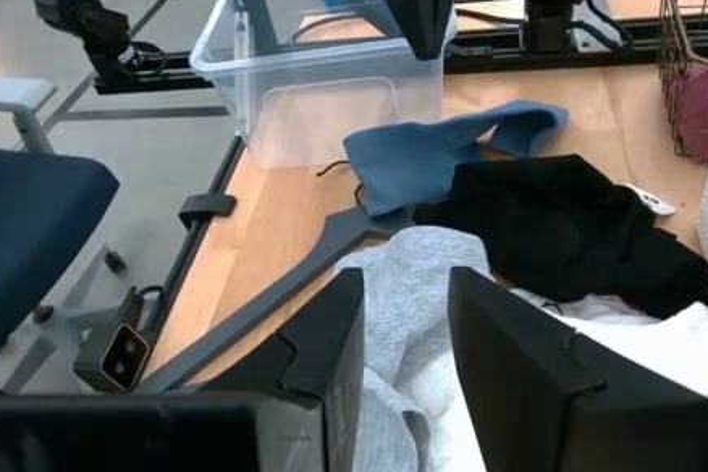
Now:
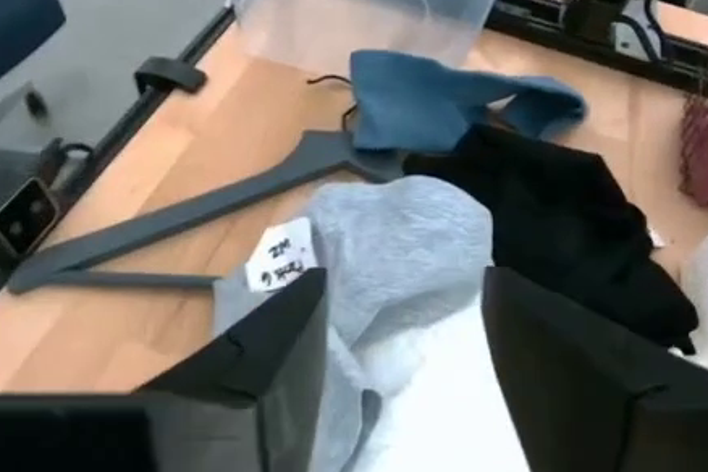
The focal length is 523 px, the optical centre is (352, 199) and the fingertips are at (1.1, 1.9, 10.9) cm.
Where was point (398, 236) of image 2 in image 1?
[403, 282]
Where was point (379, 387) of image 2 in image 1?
[423, 409]
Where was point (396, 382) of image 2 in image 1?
[442, 402]
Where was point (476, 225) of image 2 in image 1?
[467, 252]
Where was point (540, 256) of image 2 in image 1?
[546, 258]
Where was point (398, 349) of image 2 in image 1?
[436, 374]
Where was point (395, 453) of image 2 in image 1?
[456, 463]
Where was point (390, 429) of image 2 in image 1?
[446, 442]
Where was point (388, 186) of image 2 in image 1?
[389, 244]
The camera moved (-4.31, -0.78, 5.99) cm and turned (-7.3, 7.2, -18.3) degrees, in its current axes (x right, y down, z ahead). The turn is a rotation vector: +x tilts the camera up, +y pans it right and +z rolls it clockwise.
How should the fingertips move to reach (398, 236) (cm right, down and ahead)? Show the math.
Match in image 1: (403, 282)
Lens distortion: small
With the camera's turn undone = (403, 282) rotated by (7.3, -7.2, 18.3) degrees = (320, 217)
Disparity in x = 320 - 398 = -78 px
Pixels from centre = 320 - 352 = -32 px
Depth = (focal length * move right - pixels from centre * move ahead) / disparity = (523 * (-4.31) - (-32) * 5.99) / (-78) = (-2254.13 - (-191.68)) / (-78) = -2062.45 / (-78) = 26.4 cm
Right of the camera = (x - centre x) * depth / focal length = (398 - 352) * 26.4 / 523 = 2.3 cm
Down from the camera = (y - centre y) * depth / focal length = (236 - 199) * 26.4 / 523 = 1.9 cm
Offset = (right, down, depth) - fingertips = (2.3, 1.9, 26.4) - (1.1, 1.9, 10.9) = (1.2, 0.0, 15.5) cm
Would closing now pinch that exact spot? no
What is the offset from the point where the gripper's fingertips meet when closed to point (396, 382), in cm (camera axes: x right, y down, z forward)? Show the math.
Match in image 1: (442, 402)
Lens distortion: small
With the camera's turn undone = (442, 402) rotated by (7.3, -7.2, 18.3) degrees = (320, 335)
Disparity in x = 320 - 396 = -76 px
Pixels from centre = 320 - 352 = -32 px
Depth = (focal length * move right - pixels from centre * move ahead) / disparity = (523 * (-4.31) - (-32) * 5.99) / (-76) = (-2254.13 - (-191.68)) / (-76) = -2062.45 / (-76) = 27.1 cm
Right of the camera = (x - centre x) * depth / focal length = (396 - 352) * 27.1 / 523 = 2.3 cm
Down from the camera = (y - centre y) * depth / focal length = (382 - 199) * 27.1 / 523 = 9.5 cm
Offset = (right, down, depth) - fingertips = (2.3, 9.5, 27.1) - (1.1, 1.9, 10.9) = (1.2, 7.6, 16.2) cm
Would closing now pinch that exact spot? no
